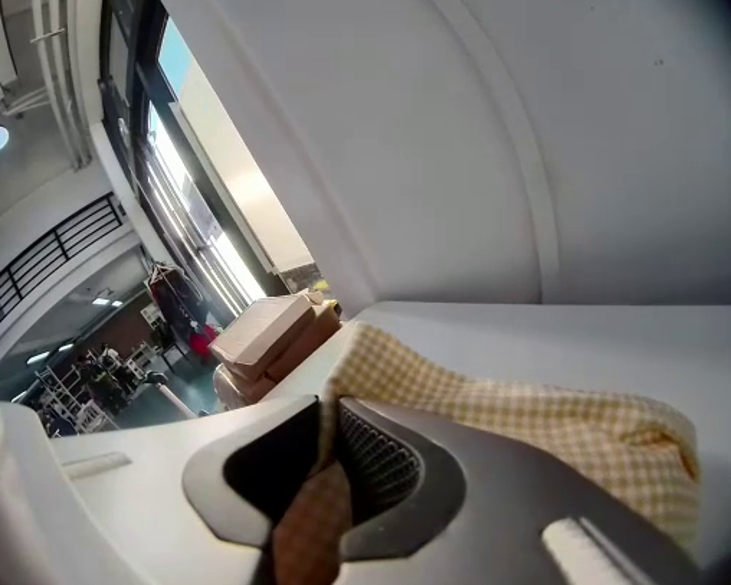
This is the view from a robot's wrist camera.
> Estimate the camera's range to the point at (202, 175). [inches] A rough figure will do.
Roughly 38 in.
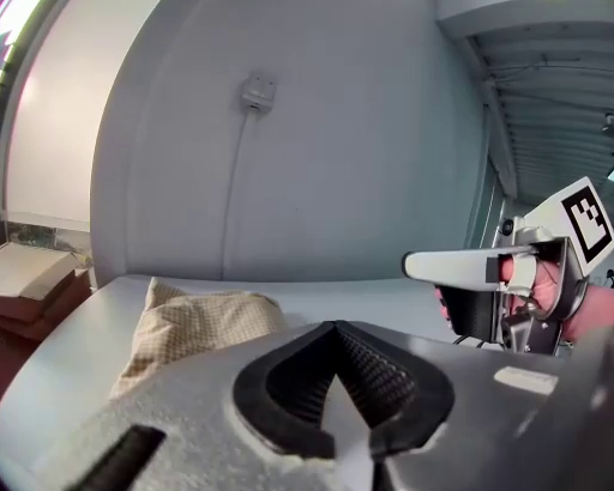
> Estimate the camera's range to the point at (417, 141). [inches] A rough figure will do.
Roughly 27 in.
